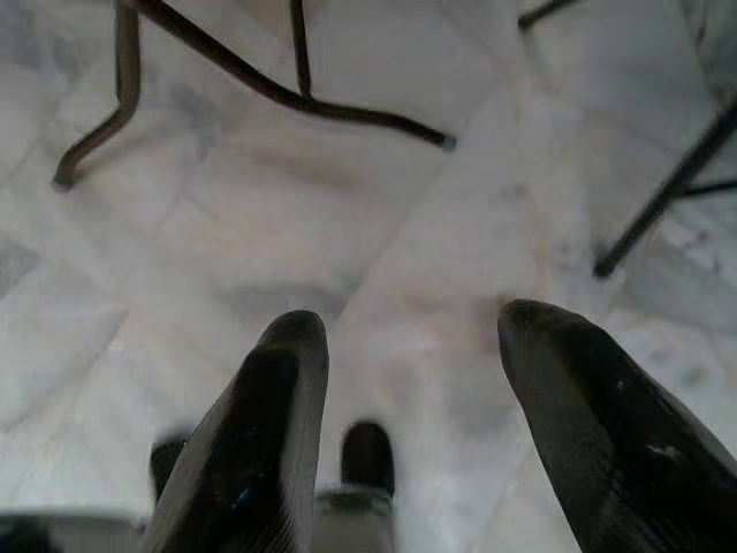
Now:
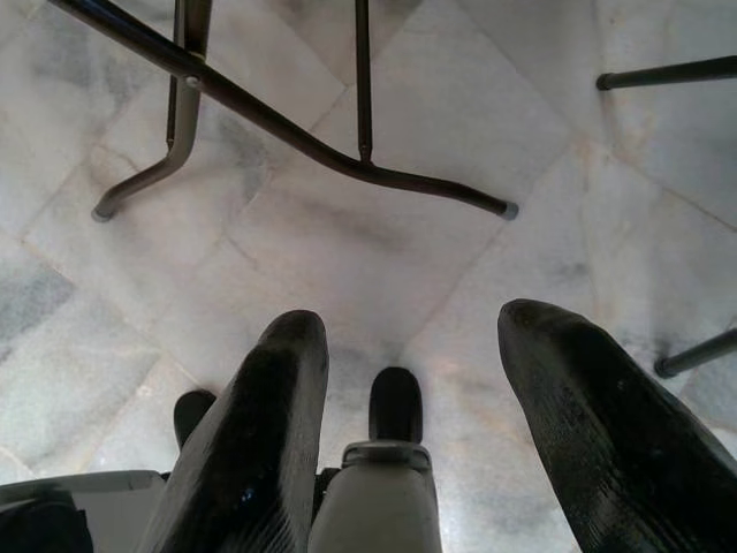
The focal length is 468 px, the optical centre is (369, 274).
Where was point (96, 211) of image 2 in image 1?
[54, 180]
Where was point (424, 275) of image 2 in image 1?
[376, 210]
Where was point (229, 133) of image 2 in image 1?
[181, 98]
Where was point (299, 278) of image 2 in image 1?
[258, 224]
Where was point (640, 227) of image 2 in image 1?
[570, 147]
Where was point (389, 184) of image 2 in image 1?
[331, 116]
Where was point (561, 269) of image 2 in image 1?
[501, 191]
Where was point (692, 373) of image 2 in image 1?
[628, 271]
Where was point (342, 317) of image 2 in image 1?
[302, 256]
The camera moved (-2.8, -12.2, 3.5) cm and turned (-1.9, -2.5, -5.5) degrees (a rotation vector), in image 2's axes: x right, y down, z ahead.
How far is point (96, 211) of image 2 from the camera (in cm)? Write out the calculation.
Same point in image 1: (54, 180)
Lens distortion: small
Corrected for the turn = (54, 180) rotated by (1.9, 2.5, 5.5) degrees = (91, 138)
Shift in y = 138 − 211 = -73 px
Pixels from centre = 138 − 274 = -136 px
Depth = (focal length × move down − pixels from centre × move ahead) ÷ shift = (468 × (-12.2) − (-136) × 3.5) ÷ (-73) = (-5709.6 − (-476)) ÷ (-73) = -5233.6 ÷ (-73) = 71.7 cm
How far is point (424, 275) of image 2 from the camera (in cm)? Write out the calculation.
Same point in image 1: (376, 210)
Lens distortion: small
Corrected for the turn = (376, 210) rotated by (1.9, 2.5, 5.5) degrees = (403, 196)
Shift in y = 196 − 275 = -79 px
Pixels from centre = 196 − 274 = -78 px
Depth = (focal length × move down − pixels from centre × move ahead) ÷ shift = (468 × (-12.2) − (-78) × 3.5) ÷ (-79) = (-5709.6 − (-273)) ÷ (-79) = -5436.6 ÷ (-79) = 68.8 cm
